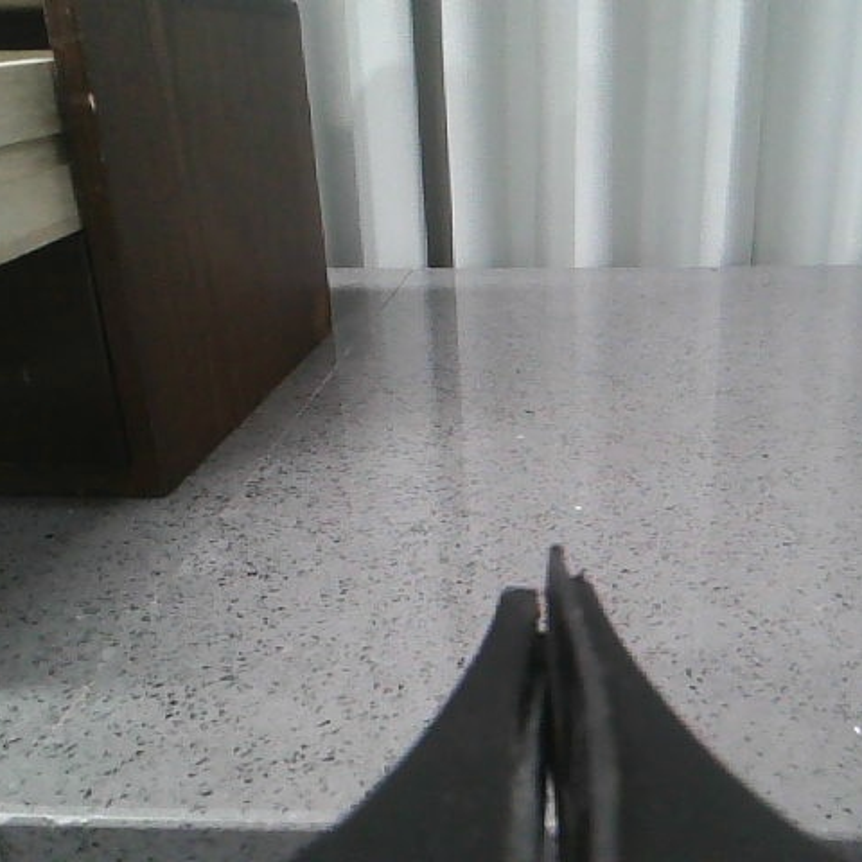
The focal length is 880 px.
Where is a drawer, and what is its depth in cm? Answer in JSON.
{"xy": [20, 189], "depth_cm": 30.5}
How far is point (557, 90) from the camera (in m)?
0.741
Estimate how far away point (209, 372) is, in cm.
41.7
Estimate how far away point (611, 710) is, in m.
0.082
